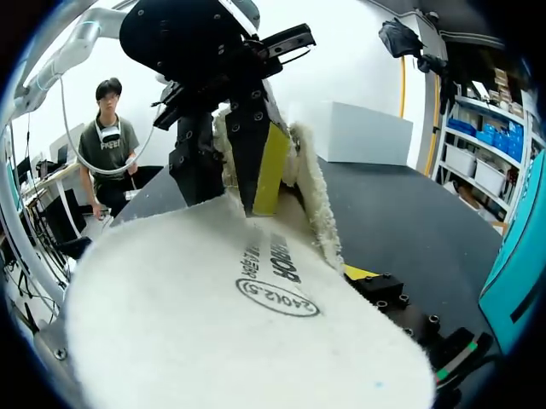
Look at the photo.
**How far does the point at (177, 195) lie from the point of view of this shot? (Unit: inches) A rough figure will do. Reply in plain English.**
Somewhere near 9 inches.

**How far does the point at (326, 60) lie from the point of view of this shot? (Unit: inches) A rough figure will do. Reply in plain English.**
Somewhere near 47 inches.

**How far does the point at (139, 162) lie from the point of view of this shot? (Unit: inches) A rough figure will do. Reply in plain English.**
Somewhere near 54 inches.

**How far does the point at (423, 217) lie from the point of view of this shot? (Unit: inches) A rough figure will do. Reply in plain English.**
Somewhere near 8 inches.

**How far does the point at (136, 99) lie from the point of view of this shot? (Unit: inches) A rough figure will do. Reply in plain English.**
Somewhere near 42 inches.

**How far does the point at (131, 118) lie from the point of view of this shot? (Unit: inches) A rough figure will do. Reply in plain English.**
Somewhere near 45 inches.

**Looking at this photo, what's the depth of the point at (365, 160)? (Unit: inches) A rough figure will do. Reply in plain English.**
I'd say 16 inches.

**how far between the point at (177, 195) and the point at (136, 99)
(Unit: inches) A rough figure will do. Reply in plain English.**
The distance is about 65 inches.

